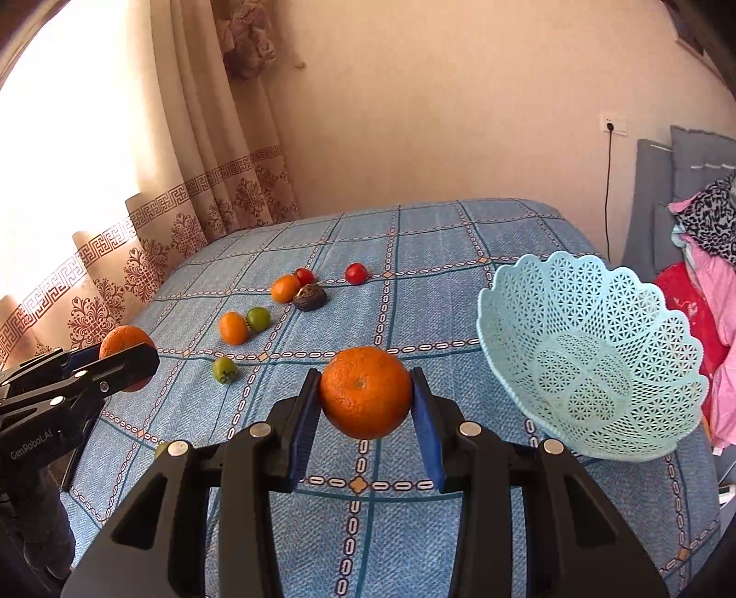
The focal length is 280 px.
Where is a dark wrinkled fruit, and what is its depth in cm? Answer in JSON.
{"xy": [310, 297], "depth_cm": 33.6}
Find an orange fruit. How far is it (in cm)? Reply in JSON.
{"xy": [366, 395], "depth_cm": 9.8}
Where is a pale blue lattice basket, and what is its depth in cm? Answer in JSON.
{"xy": [586, 347], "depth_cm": 19.9}
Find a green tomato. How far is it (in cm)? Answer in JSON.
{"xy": [259, 316], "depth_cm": 32.2}
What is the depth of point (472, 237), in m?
0.399
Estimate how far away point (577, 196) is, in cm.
97.3
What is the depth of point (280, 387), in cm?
25.4
